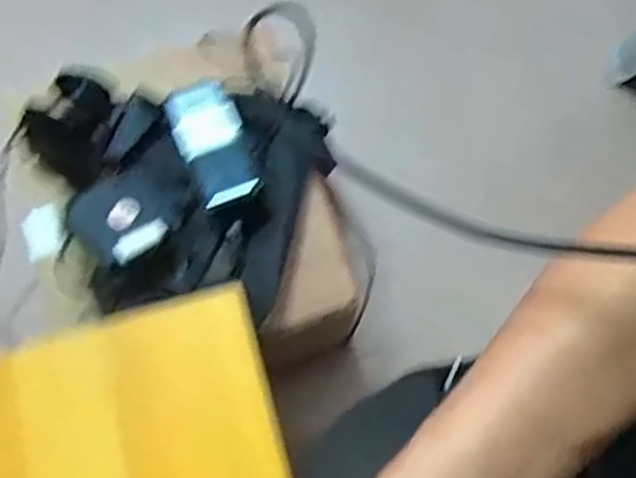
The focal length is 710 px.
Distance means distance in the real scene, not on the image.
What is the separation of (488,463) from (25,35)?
1023mm

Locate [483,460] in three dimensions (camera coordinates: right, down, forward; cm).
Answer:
(6.6, 8.8, 28.5)

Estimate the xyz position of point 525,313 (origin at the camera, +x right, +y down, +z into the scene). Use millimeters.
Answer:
(92, 33, 315)

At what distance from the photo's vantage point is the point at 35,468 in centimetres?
36.8

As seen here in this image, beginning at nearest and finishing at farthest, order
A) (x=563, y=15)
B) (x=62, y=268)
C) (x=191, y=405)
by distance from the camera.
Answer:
(x=191, y=405)
(x=62, y=268)
(x=563, y=15)

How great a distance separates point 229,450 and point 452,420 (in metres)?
0.128

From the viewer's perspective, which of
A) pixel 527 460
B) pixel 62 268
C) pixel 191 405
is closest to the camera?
pixel 527 460

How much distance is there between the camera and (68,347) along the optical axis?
38.3cm

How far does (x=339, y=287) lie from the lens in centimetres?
67.5

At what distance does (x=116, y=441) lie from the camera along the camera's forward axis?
0.374 meters

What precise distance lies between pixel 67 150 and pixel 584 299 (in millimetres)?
494

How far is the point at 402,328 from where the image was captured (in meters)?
0.922

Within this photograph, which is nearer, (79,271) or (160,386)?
(160,386)

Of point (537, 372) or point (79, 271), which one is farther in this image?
point (79, 271)

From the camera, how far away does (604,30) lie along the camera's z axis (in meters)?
1.477

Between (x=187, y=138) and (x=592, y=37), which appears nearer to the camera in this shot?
(x=187, y=138)

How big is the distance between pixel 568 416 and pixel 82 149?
0.503 meters

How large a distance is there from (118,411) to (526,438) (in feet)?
0.683

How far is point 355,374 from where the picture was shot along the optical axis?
901 millimetres

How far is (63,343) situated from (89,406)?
0.120 ft

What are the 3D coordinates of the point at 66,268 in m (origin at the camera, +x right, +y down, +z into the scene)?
(-0.222, 0.026, 0.637)

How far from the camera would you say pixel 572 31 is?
152.0 centimetres

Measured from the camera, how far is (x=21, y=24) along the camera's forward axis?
1077 millimetres
